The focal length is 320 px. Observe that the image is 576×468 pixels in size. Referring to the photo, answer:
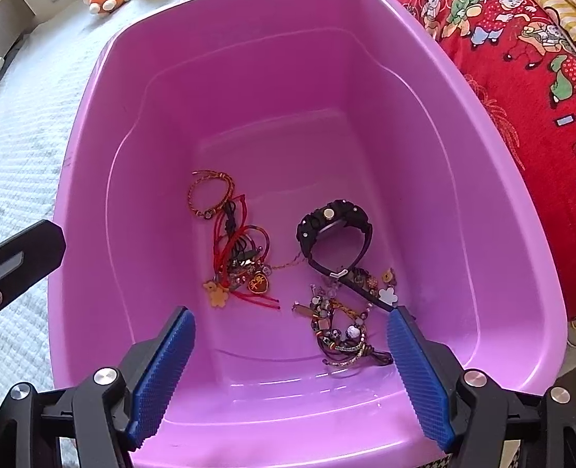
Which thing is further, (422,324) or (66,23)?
(66,23)

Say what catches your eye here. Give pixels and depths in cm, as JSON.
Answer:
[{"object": "jewelry", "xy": [259, 283], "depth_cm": 31.1}, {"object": "pink tub", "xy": [518, 205], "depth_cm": 11.9}]

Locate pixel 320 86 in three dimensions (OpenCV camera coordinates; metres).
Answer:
(0.038, -0.171, 0.342)

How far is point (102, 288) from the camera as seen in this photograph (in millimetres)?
175

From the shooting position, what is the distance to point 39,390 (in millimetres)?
306

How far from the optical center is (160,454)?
0.115 metres

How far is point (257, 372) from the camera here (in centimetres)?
28.7

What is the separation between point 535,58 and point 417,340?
0.205 metres

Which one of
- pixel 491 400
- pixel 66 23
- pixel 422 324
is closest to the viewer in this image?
pixel 491 400

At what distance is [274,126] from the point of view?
38.1 cm

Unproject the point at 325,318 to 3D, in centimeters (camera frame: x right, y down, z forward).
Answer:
(3.5, 7.9, 29.1)

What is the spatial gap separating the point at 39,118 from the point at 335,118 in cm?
65.4

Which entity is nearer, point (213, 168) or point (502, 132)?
point (502, 132)

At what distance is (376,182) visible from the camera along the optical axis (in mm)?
330

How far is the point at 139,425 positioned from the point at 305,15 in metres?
0.331

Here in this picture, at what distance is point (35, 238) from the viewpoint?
0.084m

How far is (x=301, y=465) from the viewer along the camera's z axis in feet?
0.316

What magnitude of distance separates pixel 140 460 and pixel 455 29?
1.182ft
